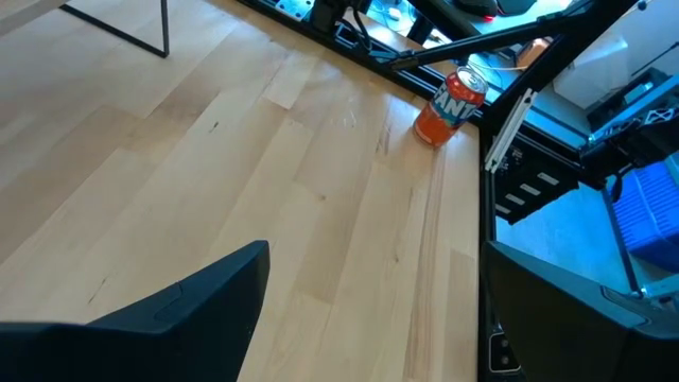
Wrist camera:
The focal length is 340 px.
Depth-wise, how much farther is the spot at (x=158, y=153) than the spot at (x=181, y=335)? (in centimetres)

~32 centimetres

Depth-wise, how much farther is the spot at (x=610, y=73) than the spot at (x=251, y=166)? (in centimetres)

~240 centimetres

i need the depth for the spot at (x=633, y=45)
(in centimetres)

~273 centimetres

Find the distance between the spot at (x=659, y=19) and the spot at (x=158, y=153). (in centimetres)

~362 centimetres

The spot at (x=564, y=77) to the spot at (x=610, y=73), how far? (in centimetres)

~32 centimetres

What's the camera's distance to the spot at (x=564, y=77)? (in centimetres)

~295 centimetres

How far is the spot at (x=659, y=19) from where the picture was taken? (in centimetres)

~257 centimetres

